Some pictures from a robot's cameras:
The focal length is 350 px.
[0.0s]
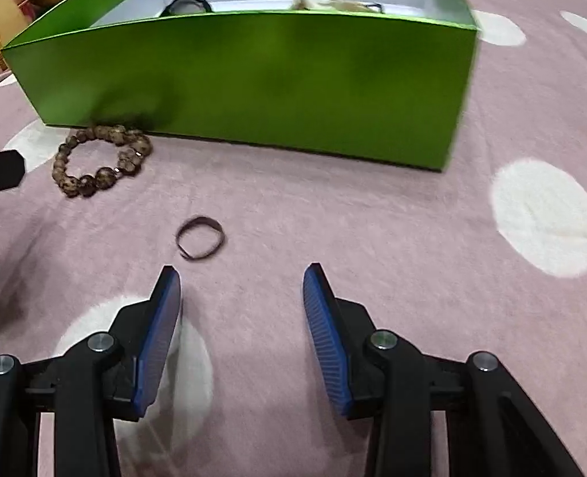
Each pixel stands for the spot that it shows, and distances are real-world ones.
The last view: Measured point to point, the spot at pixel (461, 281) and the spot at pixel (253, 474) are 0.104 m apart.
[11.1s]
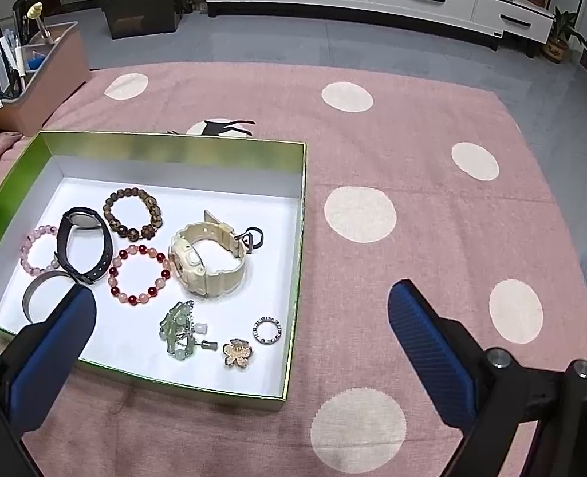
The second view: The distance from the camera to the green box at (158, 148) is 0.299 m.
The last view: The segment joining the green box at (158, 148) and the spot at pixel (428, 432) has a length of 0.338 m.
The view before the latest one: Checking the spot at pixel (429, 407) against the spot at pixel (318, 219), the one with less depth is the spot at pixel (429, 407).
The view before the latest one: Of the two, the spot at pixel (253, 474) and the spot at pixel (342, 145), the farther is the spot at pixel (342, 145).
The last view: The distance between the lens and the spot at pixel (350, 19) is 1.594 m.
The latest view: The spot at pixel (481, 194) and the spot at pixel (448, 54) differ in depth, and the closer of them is the spot at pixel (481, 194).
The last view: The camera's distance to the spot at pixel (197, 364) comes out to 0.253 m.
